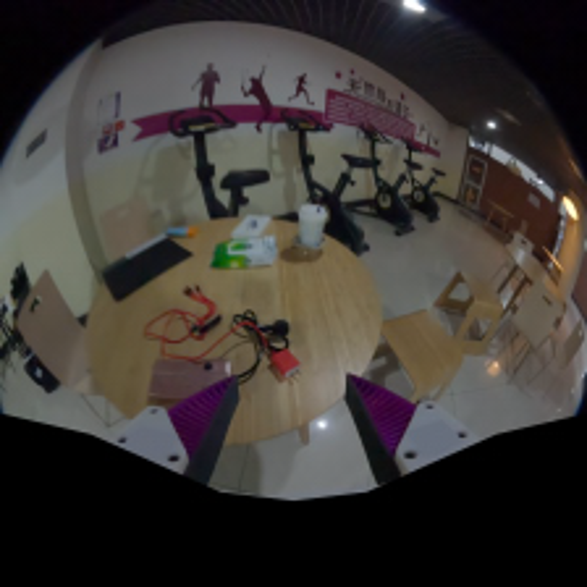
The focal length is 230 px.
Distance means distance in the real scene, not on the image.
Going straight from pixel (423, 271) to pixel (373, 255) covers 0.60 m.
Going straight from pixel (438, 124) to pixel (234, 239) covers 6.51 m.
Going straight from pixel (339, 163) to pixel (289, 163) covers 0.85 m.
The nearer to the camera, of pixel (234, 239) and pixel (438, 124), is pixel (234, 239).
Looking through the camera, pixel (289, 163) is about 2.36 m away.
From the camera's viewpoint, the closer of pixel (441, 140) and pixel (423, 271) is pixel (423, 271).
